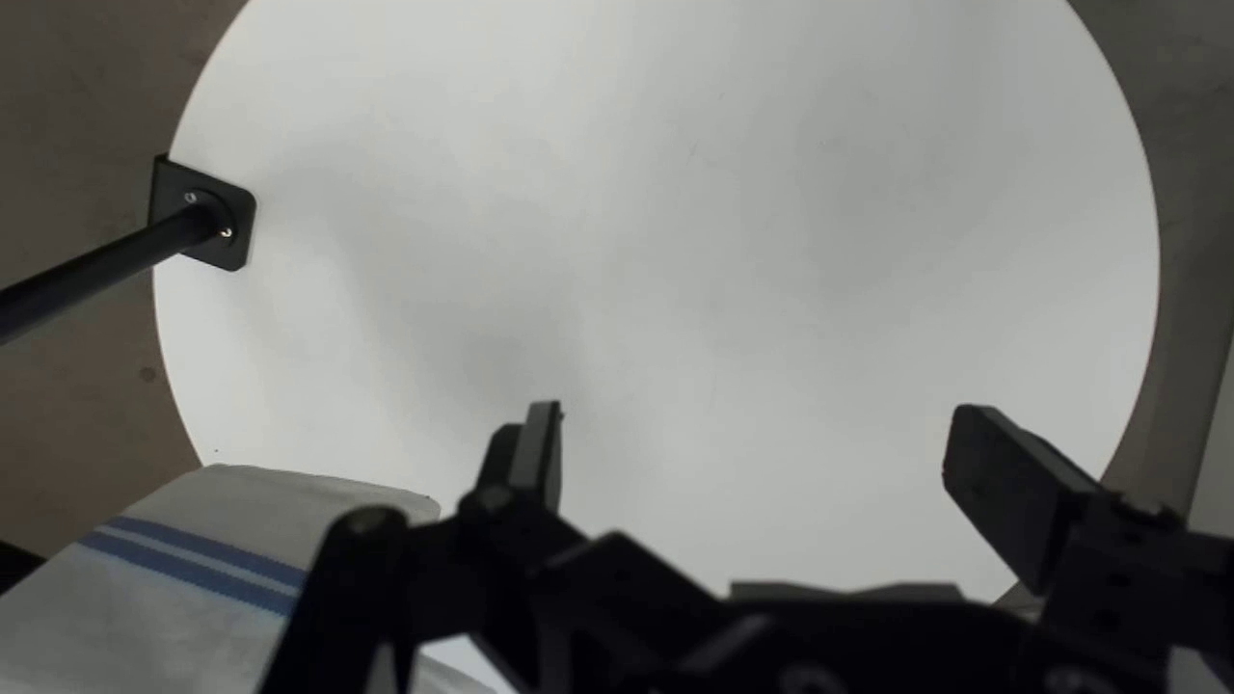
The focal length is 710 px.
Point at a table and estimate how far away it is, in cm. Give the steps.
Position in the image: (753, 211)
Endpoints: (155, 300), (1157, 300)
Span in pixels = 1157 - 155 = 1002 px
Real span ~ 88.1 cm
Distance = focal length * real span / span in pixels = 710 * 88.1 / 1002 = 62.4 cm
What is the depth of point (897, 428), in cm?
64.6
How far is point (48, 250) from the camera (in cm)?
152.8
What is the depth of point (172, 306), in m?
0.665
